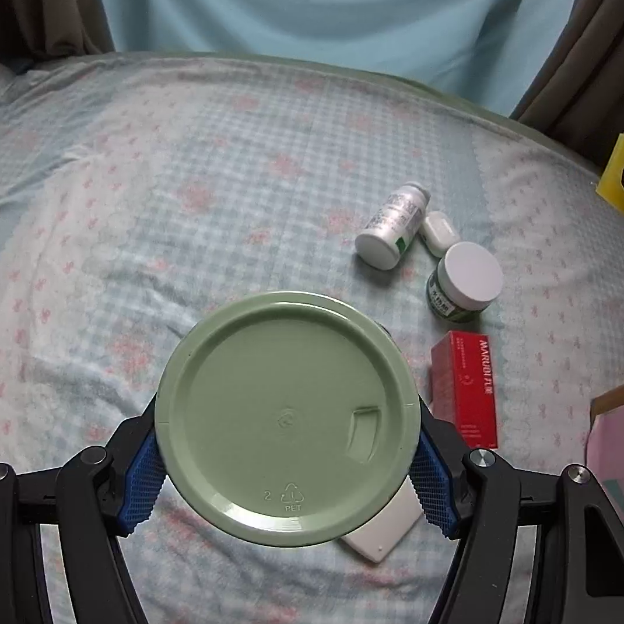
Question: Hit the white-lidded green jar sideways toward the farthest side edge of the frame. Which way is that, left or right?
Answer: Left

Question: If this photo were printed on thin paper and viewed from the front, which side would the white-lidded green jar be on, right or left?
Answer: Right

Question: If this photo were printed and then turned round through a half circle, which side would the red box at (468, 386) be on, right or left?
Answer: Left

